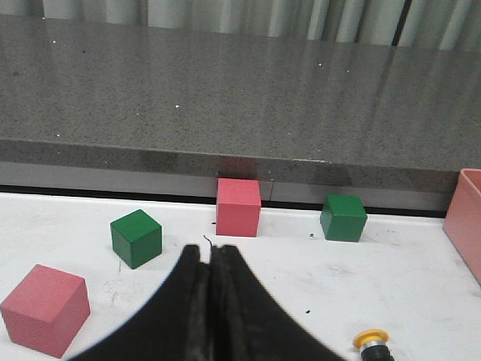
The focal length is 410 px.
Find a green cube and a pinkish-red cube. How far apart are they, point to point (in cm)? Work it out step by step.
Green cube: pixel (135, 233), depth ≈ 51.4 cm
Pinkish-red cube: pixel (46, 308), depth ≈ 40.3 cm
Gap in the image plane ≈ 8.9 cm
Depth gap = 51.4 − 40.3 = 11.1 cm
Straight-line distance = √(gap in the image plane² + depth gap²) = √(8.9² + 11.1²) = 14.2 cm
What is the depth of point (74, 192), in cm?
64.9
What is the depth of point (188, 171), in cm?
61.5
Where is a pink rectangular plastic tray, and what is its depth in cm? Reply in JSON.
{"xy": [463, 218], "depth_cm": 58.2}
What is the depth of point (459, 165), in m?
0.614
